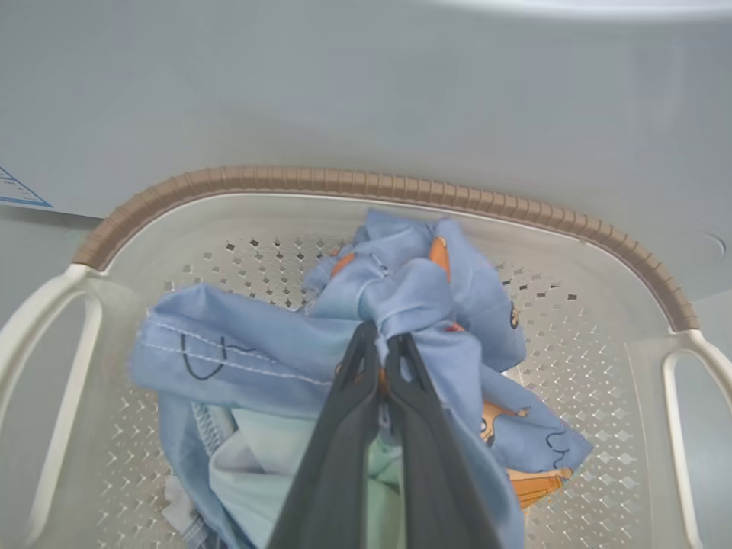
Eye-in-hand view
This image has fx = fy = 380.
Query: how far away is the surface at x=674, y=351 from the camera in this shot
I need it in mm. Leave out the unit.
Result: 172
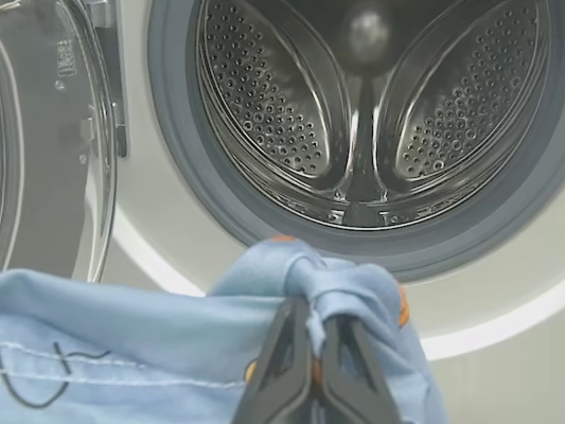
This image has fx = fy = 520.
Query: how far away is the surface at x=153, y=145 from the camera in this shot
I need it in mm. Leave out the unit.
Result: 428
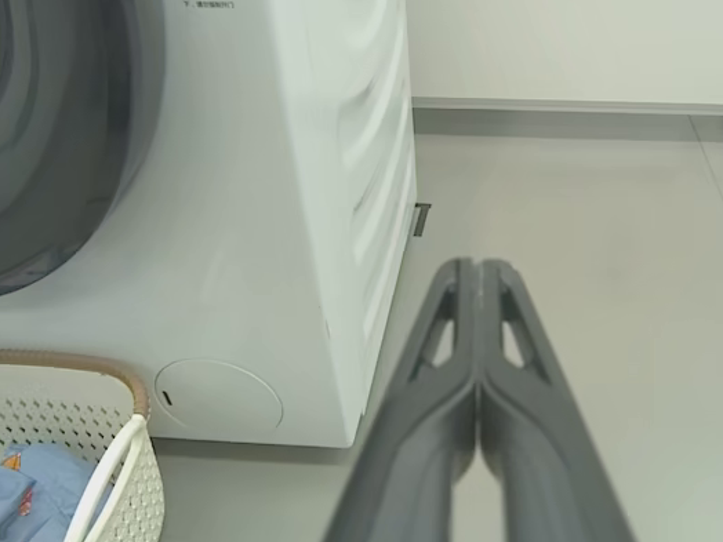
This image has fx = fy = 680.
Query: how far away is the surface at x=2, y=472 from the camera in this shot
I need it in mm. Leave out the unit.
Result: 549
